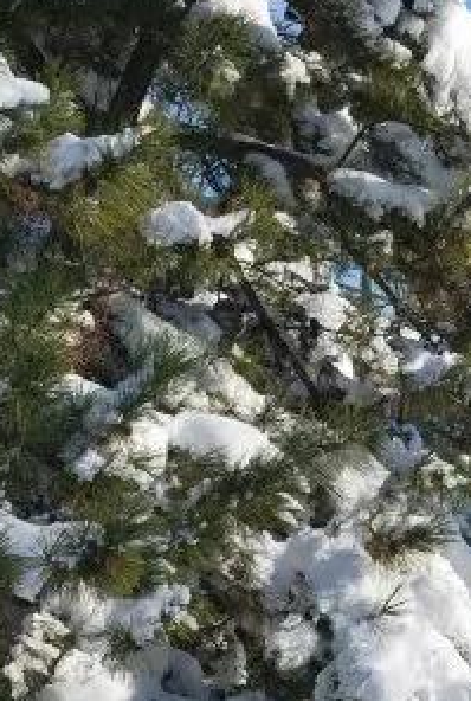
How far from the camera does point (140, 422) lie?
251 inches

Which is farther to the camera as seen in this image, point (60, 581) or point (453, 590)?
point (453, 590)

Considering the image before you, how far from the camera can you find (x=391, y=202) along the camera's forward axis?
7426 millimetres

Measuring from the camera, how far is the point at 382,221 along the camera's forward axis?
24.7 feet

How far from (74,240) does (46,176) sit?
2.13ft

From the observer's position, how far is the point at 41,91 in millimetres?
6142

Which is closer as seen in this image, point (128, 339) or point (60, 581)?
point (60, 581)

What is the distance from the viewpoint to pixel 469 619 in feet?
24.1

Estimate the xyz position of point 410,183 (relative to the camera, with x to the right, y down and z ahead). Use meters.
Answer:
(0.82, -0.78, 7.85)

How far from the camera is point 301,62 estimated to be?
789 centimetres

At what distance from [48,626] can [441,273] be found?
242cm

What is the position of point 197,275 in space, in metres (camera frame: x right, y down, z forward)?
(-0.16, -0.31, 6.87)

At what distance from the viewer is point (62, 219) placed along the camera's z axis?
6.46 metres

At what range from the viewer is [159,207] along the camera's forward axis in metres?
6.59

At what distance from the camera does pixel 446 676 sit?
6.78 meters

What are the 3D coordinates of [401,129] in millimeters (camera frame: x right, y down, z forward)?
(774, -1036, 7821)

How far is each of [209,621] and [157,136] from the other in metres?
2.33

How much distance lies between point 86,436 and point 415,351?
204 cm

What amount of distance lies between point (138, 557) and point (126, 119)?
250cm

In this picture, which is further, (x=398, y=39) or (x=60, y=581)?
(x=398, y=39)

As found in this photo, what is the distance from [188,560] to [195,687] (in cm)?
138
